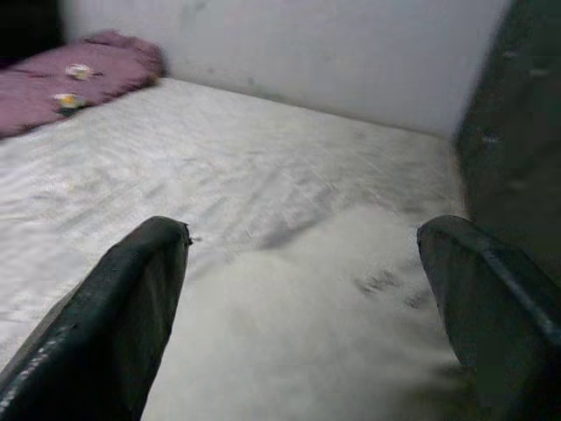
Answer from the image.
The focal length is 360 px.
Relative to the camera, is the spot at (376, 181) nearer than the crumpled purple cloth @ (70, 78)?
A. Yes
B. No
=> A
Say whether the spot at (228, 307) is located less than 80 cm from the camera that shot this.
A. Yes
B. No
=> A
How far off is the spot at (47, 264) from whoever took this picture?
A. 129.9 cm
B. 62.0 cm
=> B
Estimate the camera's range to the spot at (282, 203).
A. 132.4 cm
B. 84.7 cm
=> B
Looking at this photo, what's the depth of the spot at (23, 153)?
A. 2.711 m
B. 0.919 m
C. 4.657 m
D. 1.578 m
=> B
